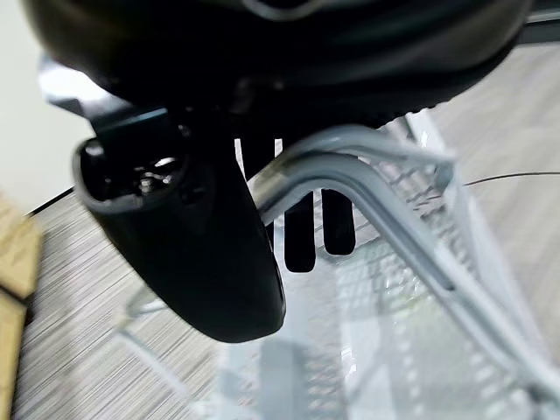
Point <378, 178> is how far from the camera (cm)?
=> 9 centimeters.
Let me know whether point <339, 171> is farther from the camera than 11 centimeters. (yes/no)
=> No.
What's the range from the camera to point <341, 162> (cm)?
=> 8 centimeters.
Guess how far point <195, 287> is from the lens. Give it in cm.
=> 7 centimeters.
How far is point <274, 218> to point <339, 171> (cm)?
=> 3 centimeters.
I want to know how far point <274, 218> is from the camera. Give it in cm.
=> 9 centimeters.
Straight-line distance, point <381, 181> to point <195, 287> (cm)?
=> 7 centimeters.
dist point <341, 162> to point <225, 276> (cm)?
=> 5 centimeters.
